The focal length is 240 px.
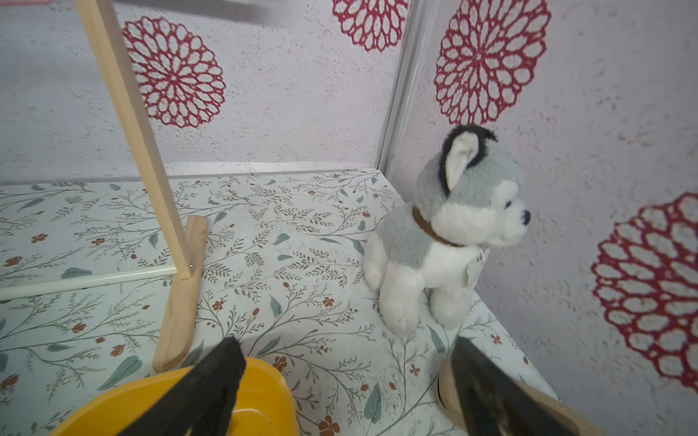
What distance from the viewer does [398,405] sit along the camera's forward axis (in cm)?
25.5

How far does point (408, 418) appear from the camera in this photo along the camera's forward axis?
0.249 metres

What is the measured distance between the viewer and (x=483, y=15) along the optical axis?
0.375 metres

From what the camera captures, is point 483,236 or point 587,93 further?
point 587,93

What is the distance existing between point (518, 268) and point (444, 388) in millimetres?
208

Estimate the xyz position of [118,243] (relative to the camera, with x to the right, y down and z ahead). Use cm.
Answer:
(-33.5, 4.2, 35.8)

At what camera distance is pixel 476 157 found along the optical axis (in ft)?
0.735

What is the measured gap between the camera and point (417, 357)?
0.294m

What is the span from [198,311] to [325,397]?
0.588ft

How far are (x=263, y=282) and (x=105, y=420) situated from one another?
180 millimetres

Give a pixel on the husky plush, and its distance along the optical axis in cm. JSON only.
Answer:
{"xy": [453, 234], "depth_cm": 24.6}

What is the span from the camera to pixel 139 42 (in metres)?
0.412

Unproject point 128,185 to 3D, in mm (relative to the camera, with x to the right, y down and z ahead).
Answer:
(-413, -49, 461)

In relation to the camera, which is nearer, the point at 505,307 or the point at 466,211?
the point at 466,211

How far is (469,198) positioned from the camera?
8.98 inches

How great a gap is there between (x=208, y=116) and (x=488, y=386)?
0.598 metres

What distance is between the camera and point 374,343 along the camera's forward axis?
0.980 ft

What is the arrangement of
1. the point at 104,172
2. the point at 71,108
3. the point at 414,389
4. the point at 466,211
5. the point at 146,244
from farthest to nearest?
the point at 104,172 → the point at 71,108 → the point at 146,244 → the point at 414,389 → the point at 466,211
